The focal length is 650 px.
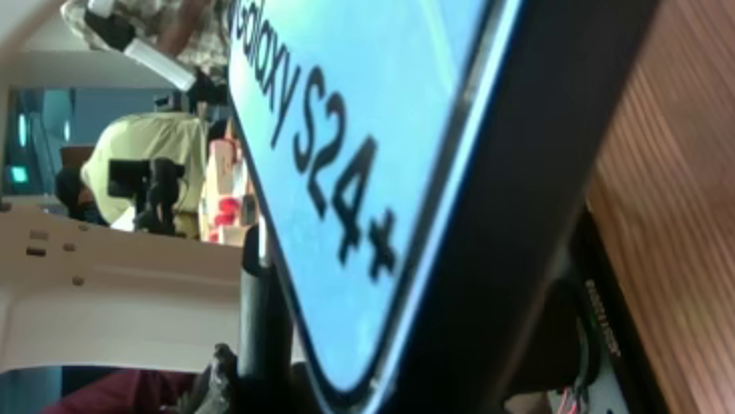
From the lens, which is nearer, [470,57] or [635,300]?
[470,57]

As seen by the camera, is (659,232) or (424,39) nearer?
(424,39)

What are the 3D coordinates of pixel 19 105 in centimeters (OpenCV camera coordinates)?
(-223.2, -64.3, 388.8)

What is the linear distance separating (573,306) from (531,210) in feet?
1.310

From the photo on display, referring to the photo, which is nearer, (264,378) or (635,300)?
(264,378)

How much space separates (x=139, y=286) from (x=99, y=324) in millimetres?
24

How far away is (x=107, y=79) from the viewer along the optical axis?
4079mm

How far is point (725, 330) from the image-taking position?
1.152ft

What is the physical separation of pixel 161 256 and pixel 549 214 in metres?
0.292

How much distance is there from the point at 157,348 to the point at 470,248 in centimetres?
29.5

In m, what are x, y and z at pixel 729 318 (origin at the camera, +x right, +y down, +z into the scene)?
(0.175, 0.053, 0.348)

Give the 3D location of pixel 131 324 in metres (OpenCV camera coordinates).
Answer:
(-0.108, 0.054, 0.291)

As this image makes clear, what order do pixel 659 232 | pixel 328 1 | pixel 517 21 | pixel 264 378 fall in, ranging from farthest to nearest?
pixel 659 232
pixel 264 378
pixel 328 1
pixel 517 21

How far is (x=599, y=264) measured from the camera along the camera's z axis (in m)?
0.424

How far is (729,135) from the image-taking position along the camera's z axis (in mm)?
341

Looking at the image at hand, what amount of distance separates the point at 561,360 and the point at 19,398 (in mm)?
3790

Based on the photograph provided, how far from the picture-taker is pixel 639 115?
0.397 m

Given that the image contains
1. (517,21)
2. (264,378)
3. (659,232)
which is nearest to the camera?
(517,21)

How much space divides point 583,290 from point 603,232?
0.042 m

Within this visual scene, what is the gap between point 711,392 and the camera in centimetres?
36.1

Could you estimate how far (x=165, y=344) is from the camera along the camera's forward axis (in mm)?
303

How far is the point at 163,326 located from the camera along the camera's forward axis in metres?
0.298

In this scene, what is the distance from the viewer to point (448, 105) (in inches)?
1.34
